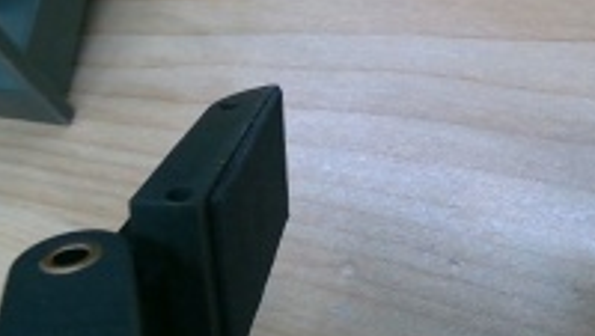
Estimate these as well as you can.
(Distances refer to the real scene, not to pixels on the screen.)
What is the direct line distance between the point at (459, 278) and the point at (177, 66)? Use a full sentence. The point at (459, 278) and the point at (177, 66) sit about 82 mm from each other.
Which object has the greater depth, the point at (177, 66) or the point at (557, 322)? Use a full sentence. When the point at (177, 66) and the point at (557, 322) are compared by camera distance, the farther is the point at (177, 66).
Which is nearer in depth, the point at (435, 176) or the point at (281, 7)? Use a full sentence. Between the point at (435, 176) and the point at (281, 7), the lens is nearest to the point at (435, 176).
